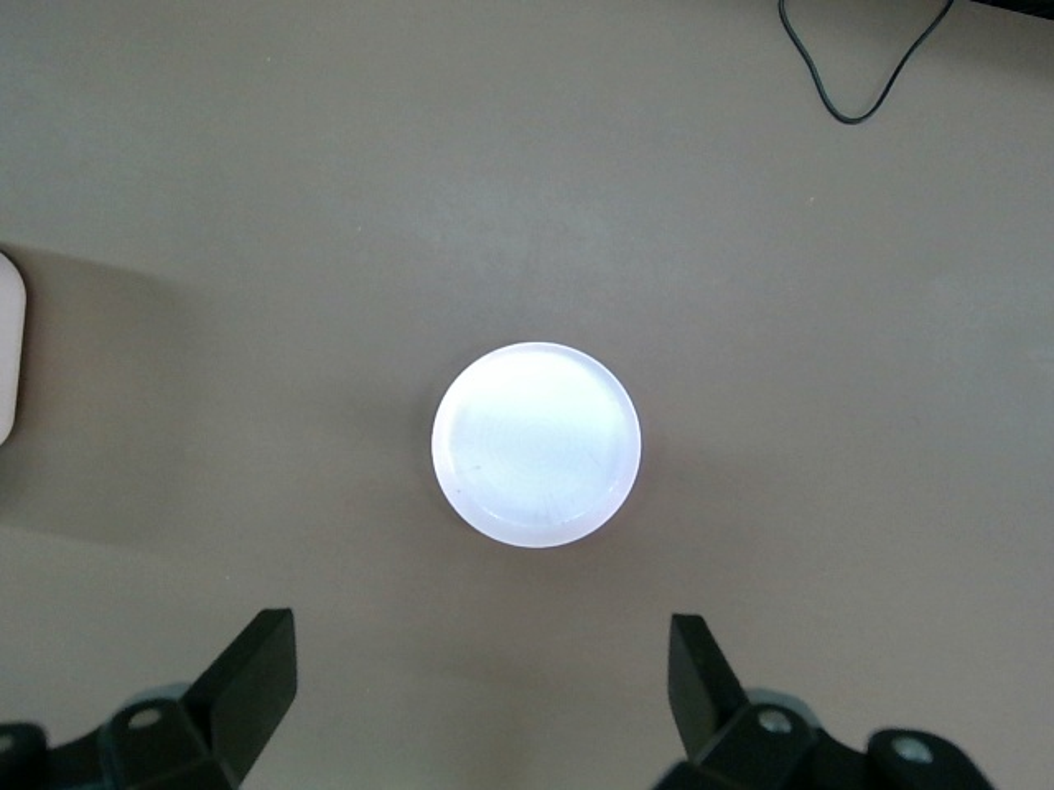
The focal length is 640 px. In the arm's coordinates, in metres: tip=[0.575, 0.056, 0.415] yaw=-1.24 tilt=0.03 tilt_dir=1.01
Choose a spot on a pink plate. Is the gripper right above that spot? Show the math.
Pink plate: at (536, 443)
Spot straight below the gripper: (523, 421)
Error right in the picture ~ 0.011 m
Error up in the picture ~ -0.020 m
Picture right, in the arm's axes = (cos(yaw), sin(yaw)) = (cos(-1.24), sin(-1.24)) = (0.325, -0.946)
Picture up, in the arm's axes = (-sin(yaw), cos(yaw)) = (0.946, 0.325)
Move = error right * picture right + error up * picture up = 0.011 * (0.325, -0.946) + (-0.020) * (0.946, 0.325) = (-0.015, -0.017) m
Goal = tip + move = (0.575, 0.056) + (-0.015, -0.017) = (0.560, 0.039) m
Length of the move = sqrt((-0.015)**2 + (-0.017)**2) = 0.023 m
Lined up (within 0.02 m)? 0.023 >= 0.02, so no
